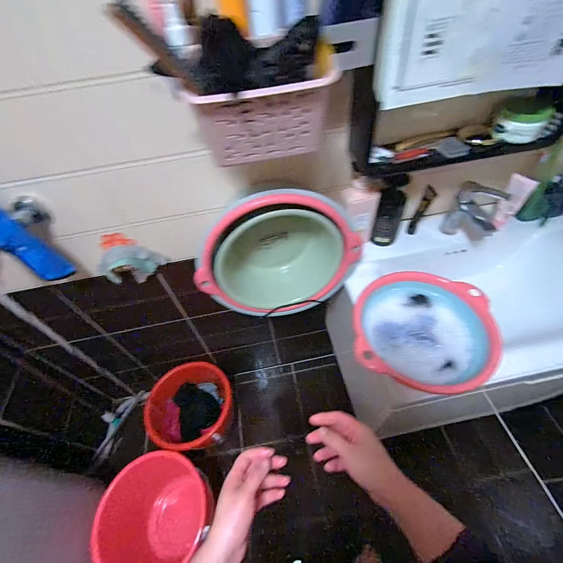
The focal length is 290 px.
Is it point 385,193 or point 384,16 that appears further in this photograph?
point 385,193

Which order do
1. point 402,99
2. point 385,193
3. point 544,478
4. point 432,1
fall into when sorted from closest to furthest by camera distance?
1. point 432,1
2. point 402,99
3. point 385,193
4. point 544,478

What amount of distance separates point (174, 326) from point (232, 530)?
1.096 metres

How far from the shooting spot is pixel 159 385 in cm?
127.8

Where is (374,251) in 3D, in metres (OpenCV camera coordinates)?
(0.280, -0.089, 0.859)

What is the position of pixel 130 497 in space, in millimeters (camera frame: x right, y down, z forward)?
(-576, 825, 1095)

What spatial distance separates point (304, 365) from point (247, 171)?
1.079 metres

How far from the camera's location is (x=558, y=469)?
3.400 feet

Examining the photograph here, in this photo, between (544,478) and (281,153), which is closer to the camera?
(281,153)

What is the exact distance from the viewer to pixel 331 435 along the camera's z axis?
41.7 centimetres

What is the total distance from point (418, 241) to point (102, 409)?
5.084 feet

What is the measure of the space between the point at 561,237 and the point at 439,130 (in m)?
0.563

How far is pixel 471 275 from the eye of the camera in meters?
1.089

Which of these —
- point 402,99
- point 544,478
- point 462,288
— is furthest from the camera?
point 544,478

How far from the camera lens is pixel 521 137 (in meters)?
0.606

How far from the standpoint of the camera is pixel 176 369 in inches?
52.80

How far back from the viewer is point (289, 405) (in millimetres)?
1460

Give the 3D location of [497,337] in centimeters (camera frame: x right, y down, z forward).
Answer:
(41.9, 11.0, 55.6)

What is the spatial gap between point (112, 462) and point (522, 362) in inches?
72.48

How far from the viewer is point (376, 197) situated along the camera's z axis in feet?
2.399

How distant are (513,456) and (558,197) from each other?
104.1 cm

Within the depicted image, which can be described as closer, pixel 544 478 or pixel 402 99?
pixel 402 99

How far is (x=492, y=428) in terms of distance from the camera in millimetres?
1249
